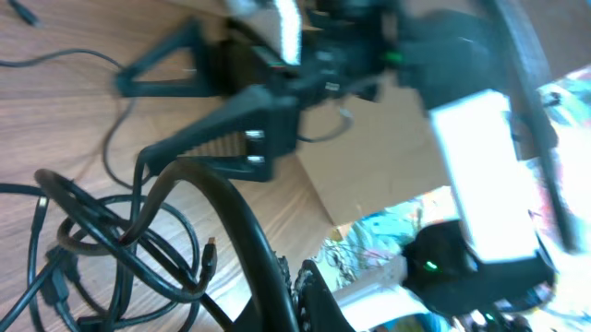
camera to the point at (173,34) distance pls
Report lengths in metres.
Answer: 0.214 metres
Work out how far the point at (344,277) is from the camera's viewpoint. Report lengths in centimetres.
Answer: 270.4 centimetres
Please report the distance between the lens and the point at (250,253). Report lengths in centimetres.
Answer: 6.7 centimetres
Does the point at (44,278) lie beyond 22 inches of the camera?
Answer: no
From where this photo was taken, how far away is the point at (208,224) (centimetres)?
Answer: 58.1 centimetres
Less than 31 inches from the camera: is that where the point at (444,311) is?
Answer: yes
